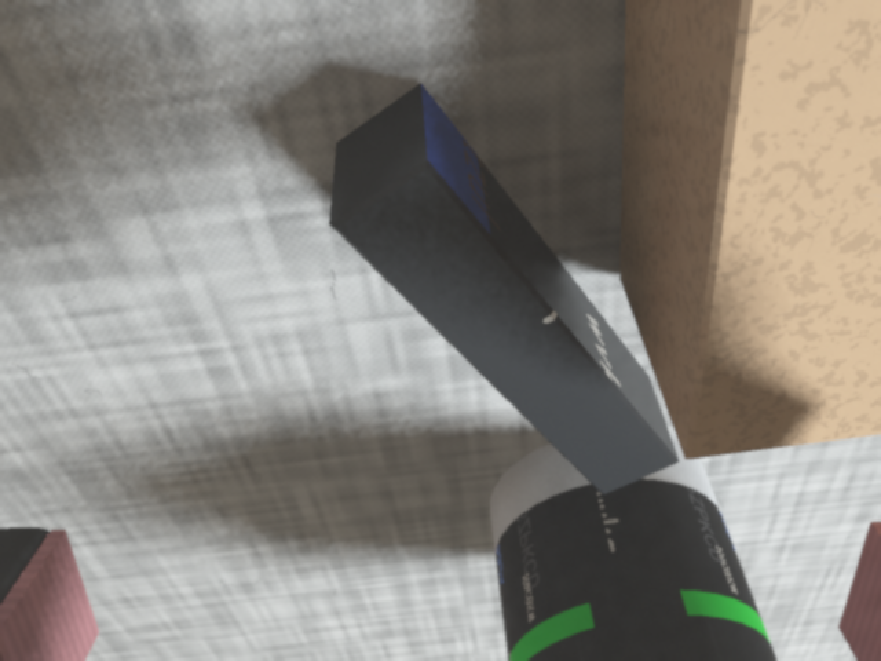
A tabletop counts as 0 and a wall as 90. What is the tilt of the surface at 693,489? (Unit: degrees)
88 deg.
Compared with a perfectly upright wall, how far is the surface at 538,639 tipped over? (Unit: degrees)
0 deg.
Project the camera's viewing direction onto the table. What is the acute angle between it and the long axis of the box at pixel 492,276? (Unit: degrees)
32 deg.
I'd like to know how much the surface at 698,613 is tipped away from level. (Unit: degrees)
90 deg.
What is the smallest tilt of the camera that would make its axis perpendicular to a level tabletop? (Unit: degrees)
43 deg.
